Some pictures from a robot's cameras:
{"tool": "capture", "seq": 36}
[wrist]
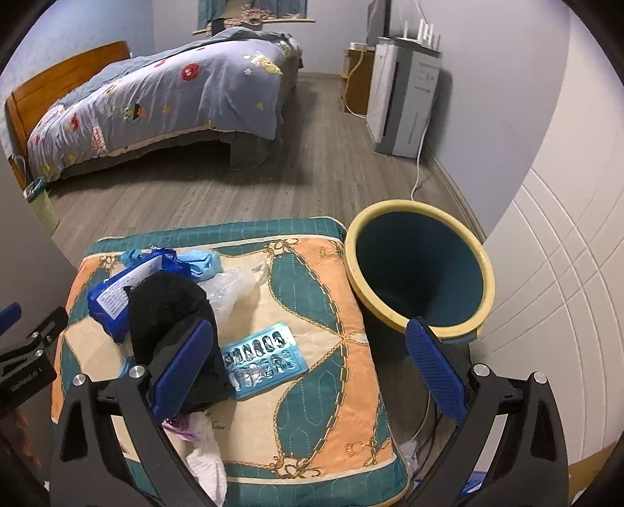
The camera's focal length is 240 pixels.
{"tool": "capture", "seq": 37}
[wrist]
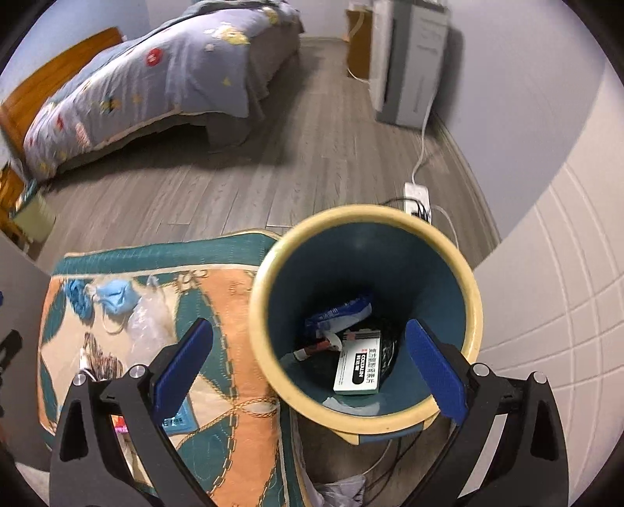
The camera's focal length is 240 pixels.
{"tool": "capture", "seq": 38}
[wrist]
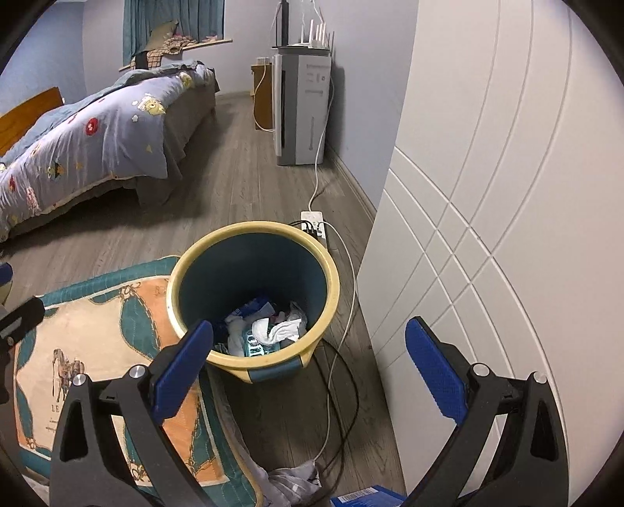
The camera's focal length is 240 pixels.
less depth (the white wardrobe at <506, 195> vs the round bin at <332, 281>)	white wardrobe
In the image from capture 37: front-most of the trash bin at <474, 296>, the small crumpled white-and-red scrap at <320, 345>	trash bin
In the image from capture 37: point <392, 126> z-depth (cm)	87
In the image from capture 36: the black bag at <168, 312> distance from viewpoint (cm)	18
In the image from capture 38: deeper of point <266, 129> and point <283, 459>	point <266, 129>
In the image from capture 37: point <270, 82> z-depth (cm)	118
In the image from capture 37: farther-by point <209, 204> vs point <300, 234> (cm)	39
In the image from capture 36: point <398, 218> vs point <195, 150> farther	point <195, 150>
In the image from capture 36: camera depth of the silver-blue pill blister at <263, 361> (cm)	25
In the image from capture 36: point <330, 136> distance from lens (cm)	119
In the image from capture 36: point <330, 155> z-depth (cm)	103
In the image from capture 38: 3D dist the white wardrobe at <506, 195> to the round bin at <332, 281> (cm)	25
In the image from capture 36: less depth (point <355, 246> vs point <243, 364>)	point <243, 364>
